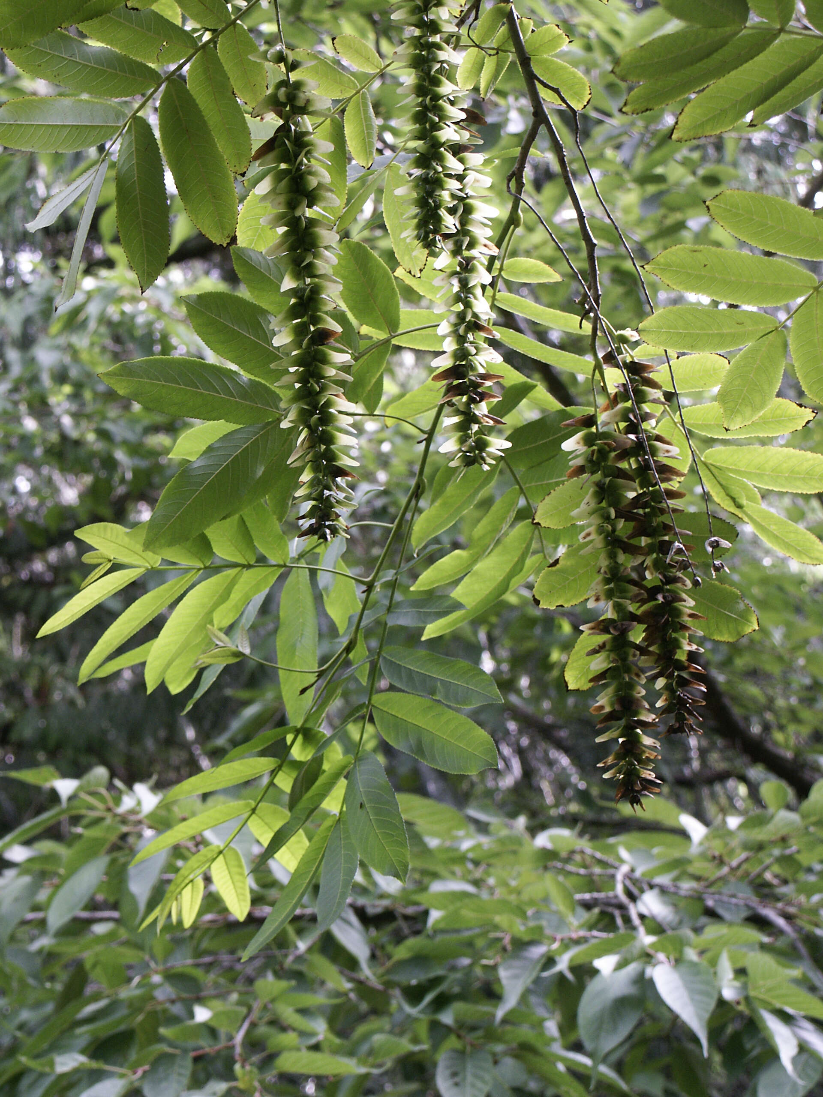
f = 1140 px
[request] What's the distance from my viewpoint to the clustered brown bract at (637, 578), in mm? A rough figure will do. Answer in JSON.
[reply] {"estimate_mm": 625}
[request] Not the pixel distance, the real one: how far is the green seed pod at (310, 307) from the clustered brown bract at (637, 578), in mm? A rough figure will do. Answer in JSON.
[reply] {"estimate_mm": 228}
[request] the depth at the green seed pod at (310, 307), in mm? A rough figure will do. Answer in JSON.
[reply] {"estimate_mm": 592}
[request] How far apart, point to point, are the green leaflet at (194, 390) and the spot at pixel (464, 382), in mm? A rough figure will do. Answer in JSON.
[reply] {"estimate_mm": 149}
[request] Can you measure the spot at pixel (149, 47) to the spot at pixel (362, 783), in mm? A rough figure will do. Answer in JSON.
[reply] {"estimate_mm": 435}
